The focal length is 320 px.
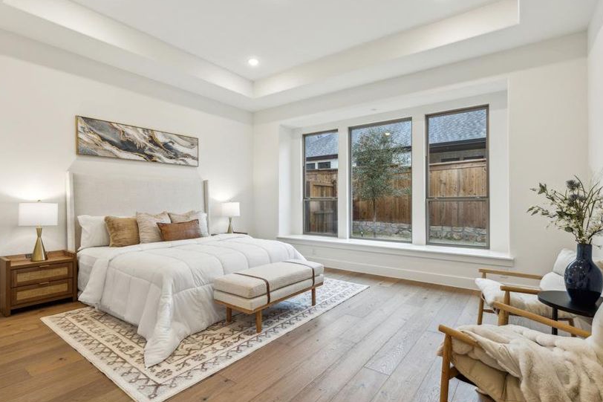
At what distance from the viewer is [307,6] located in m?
3.51

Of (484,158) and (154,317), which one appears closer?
(154,317)

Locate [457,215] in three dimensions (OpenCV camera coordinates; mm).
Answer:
(2326, 215, 4848)

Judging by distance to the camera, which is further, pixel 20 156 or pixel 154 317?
pixel 20 156

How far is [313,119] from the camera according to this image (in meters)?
5.87

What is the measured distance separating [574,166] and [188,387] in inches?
168

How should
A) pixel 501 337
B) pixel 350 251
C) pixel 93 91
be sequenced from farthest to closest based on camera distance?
pixel 350 251
pixel 93 91
pixel 501 337

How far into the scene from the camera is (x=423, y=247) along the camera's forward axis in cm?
491

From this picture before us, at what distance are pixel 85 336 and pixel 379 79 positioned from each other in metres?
4.73

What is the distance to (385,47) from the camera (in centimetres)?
418

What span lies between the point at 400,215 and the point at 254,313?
133 inches

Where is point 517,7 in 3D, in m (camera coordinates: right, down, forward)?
(2.20, -1.97, 3.37)

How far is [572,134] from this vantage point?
3570 millimetres

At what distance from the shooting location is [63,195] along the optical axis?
3.80 m

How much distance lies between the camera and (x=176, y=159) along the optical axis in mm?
5006

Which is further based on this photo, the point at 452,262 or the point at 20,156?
the point at 452,262

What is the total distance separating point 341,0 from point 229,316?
338 cm

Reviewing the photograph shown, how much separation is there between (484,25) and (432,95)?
1.10m

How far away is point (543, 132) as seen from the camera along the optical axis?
3.72 meters

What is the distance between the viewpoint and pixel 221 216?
18.7 ft

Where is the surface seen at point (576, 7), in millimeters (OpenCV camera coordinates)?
(2585, -1814, 3121)

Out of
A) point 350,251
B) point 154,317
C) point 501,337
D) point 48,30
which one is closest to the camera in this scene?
point 501,337

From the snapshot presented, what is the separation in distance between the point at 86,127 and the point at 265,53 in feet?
8.39
